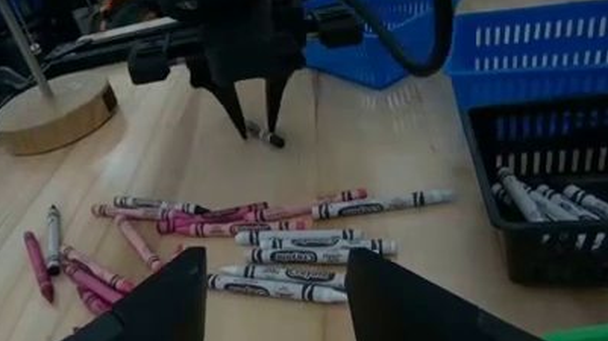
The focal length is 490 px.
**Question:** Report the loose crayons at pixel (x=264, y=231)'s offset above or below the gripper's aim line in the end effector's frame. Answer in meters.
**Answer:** Down: 0.083 meters.

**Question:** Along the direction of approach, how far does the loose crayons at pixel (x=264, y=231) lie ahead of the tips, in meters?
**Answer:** 0.199 meters.

